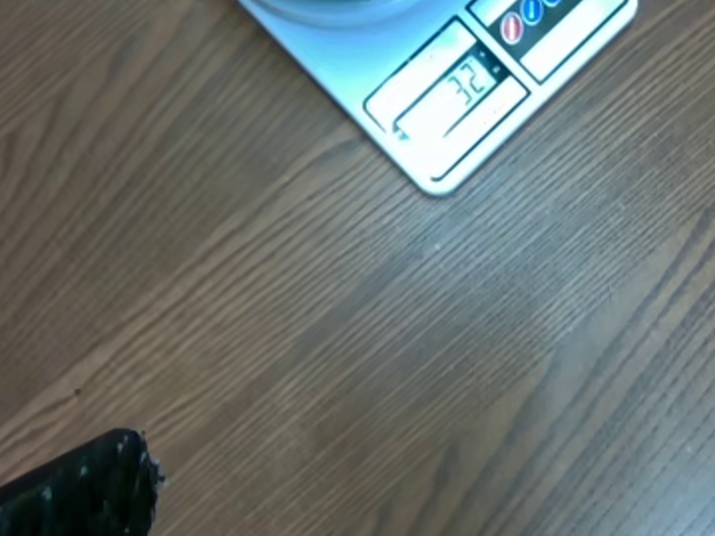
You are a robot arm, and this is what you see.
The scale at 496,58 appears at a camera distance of 13 in.
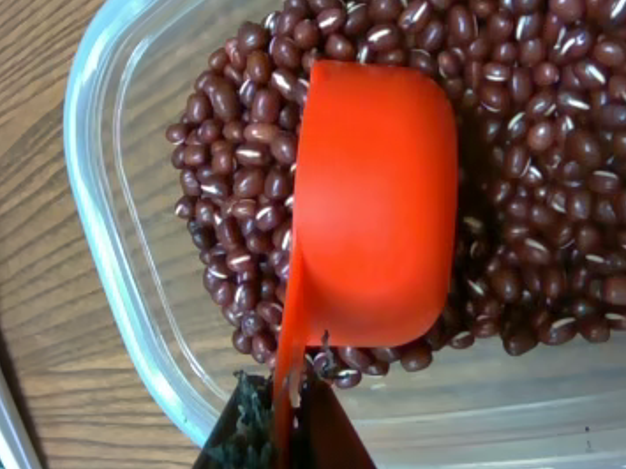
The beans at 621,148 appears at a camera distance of 4 in.
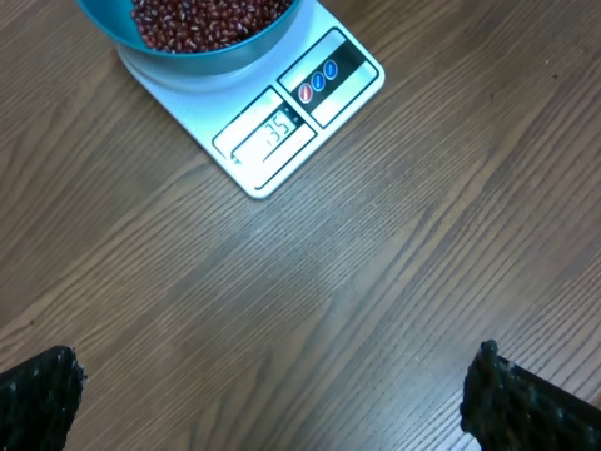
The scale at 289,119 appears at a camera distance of 13 in.
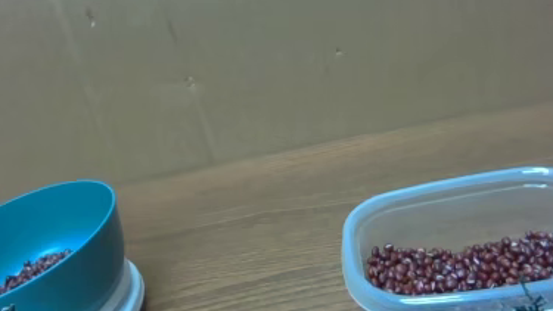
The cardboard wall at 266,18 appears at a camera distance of 23 in.
